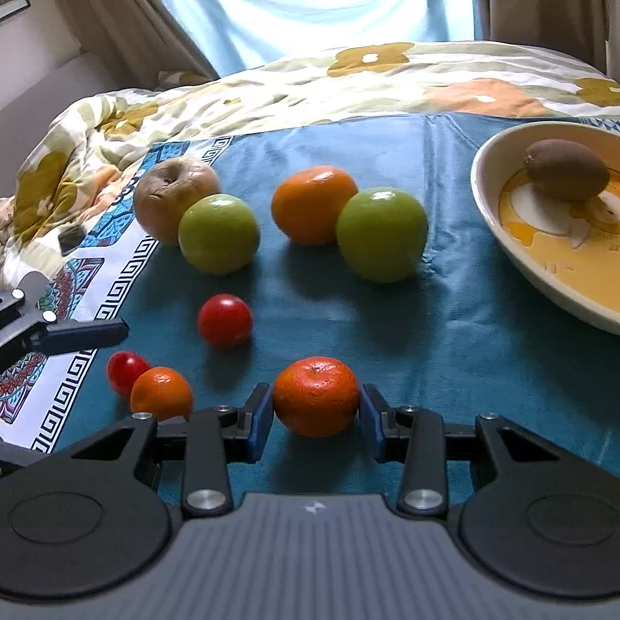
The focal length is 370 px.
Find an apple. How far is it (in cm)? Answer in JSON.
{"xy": [381, 227], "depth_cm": 18.9}
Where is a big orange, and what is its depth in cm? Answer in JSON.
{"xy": [314, 394], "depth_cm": 13.4}
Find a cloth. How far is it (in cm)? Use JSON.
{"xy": [463, 338], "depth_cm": 17.9}
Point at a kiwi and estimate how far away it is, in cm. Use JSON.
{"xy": [568, 171], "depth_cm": 19.0}
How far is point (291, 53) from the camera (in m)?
1.371
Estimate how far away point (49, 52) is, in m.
1.044
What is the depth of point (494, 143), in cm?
22.2
